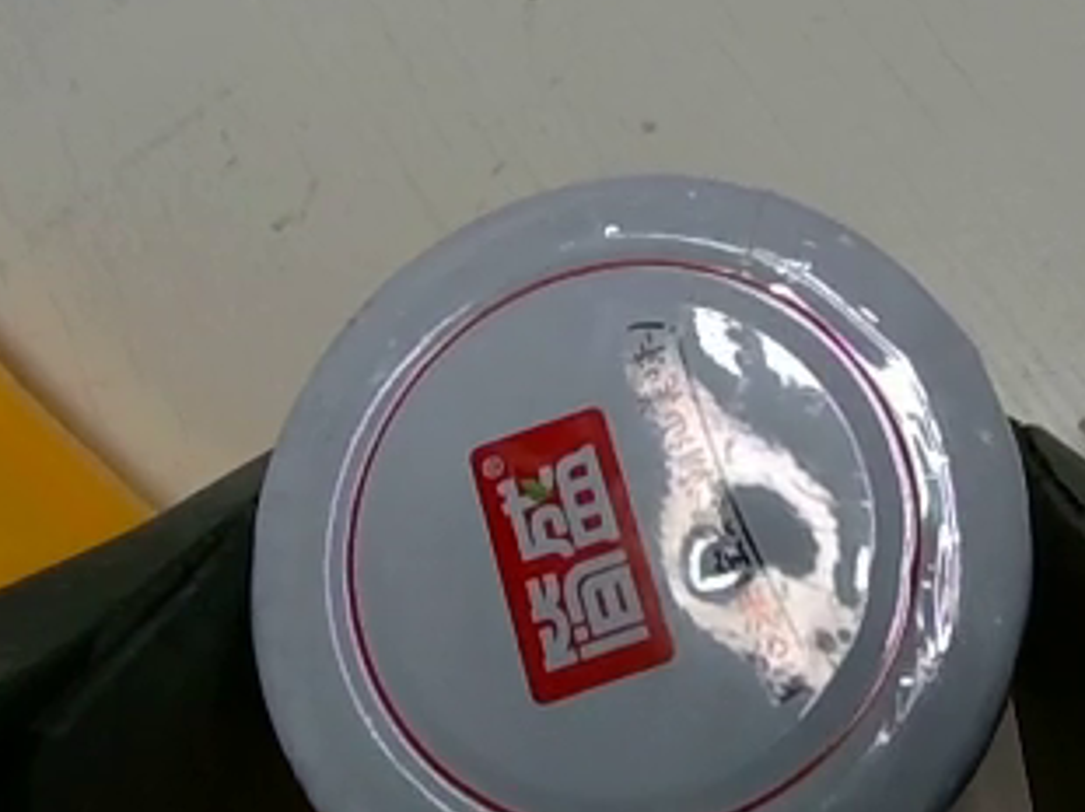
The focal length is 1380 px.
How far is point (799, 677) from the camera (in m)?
0.10
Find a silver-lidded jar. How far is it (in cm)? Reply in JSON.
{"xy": [635, 558], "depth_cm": 10.4}
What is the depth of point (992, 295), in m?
0.21
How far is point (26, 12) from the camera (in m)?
0.27
